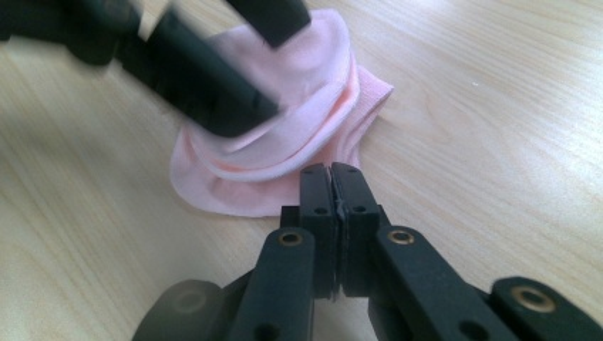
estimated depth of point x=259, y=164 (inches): 3.8
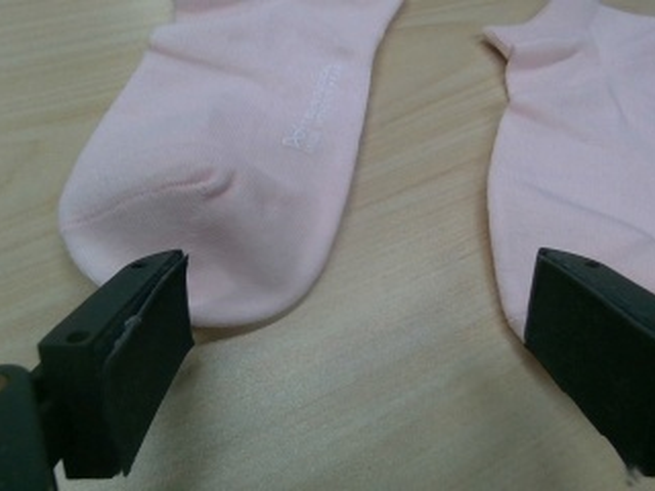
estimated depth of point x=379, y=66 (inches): 6.8
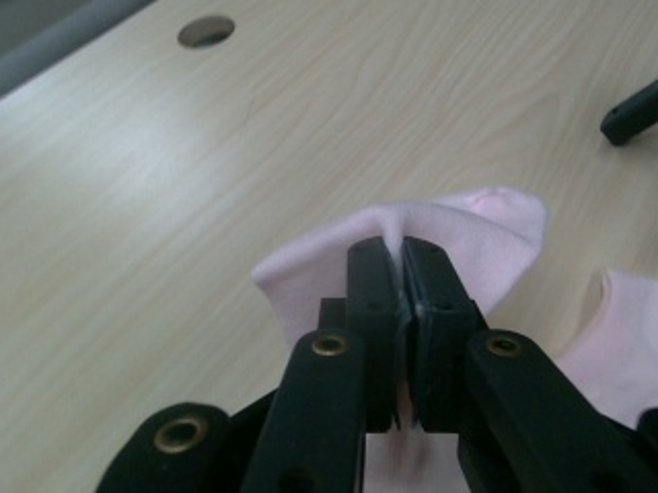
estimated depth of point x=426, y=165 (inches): 10.4
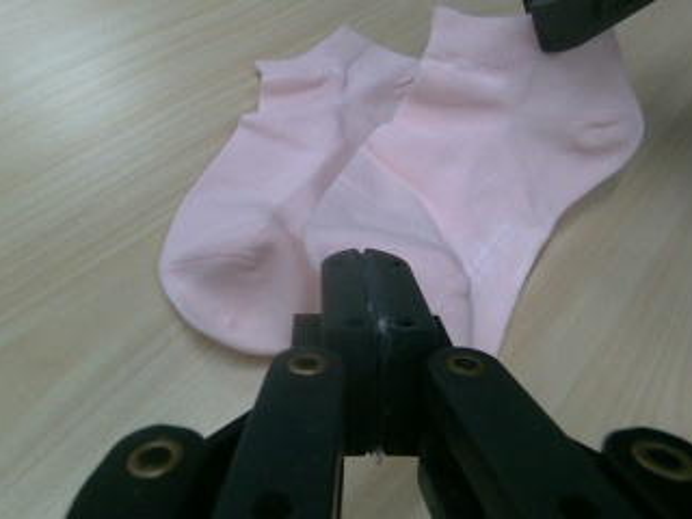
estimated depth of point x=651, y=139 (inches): 10.1
